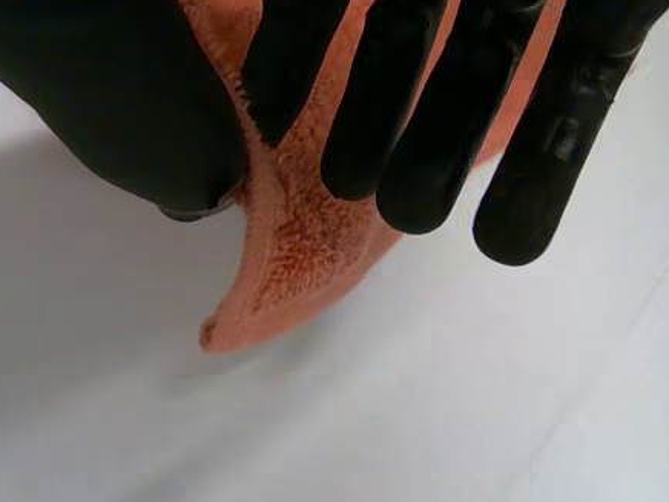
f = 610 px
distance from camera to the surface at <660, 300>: 0.378 m.
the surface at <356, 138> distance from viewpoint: 0.139 m.
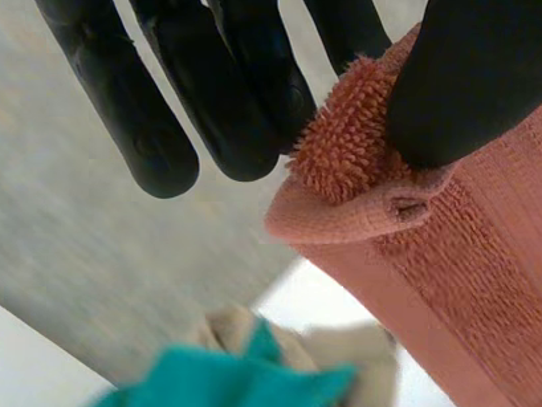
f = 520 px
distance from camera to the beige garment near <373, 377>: 0.426 m.
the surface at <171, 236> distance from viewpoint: 0.686 m.
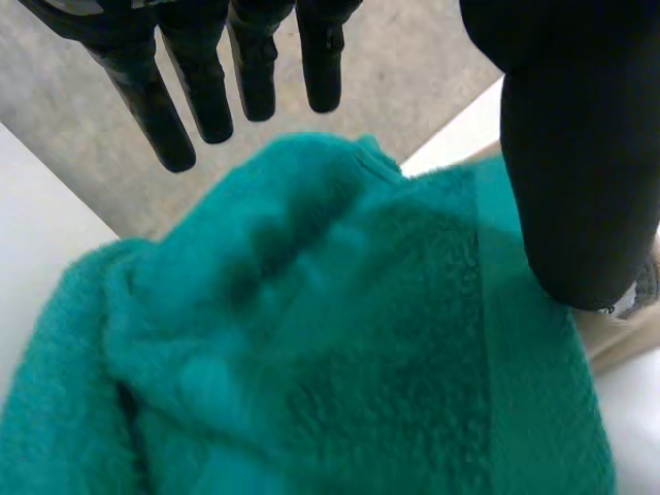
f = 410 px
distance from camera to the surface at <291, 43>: 0.461 m.
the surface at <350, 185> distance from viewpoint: 0.220 m.
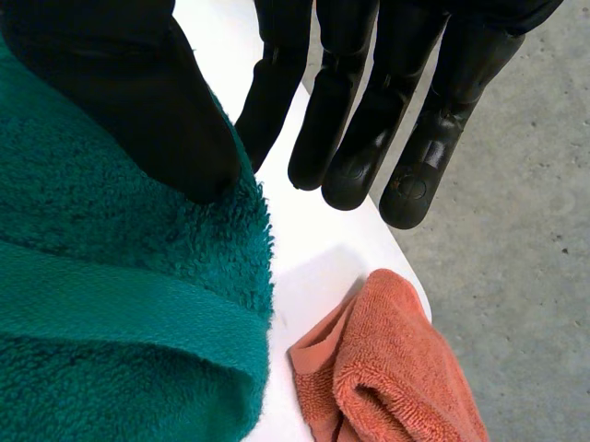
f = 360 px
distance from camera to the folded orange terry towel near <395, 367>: 0.211 m.
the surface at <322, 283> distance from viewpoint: 0.326 m.
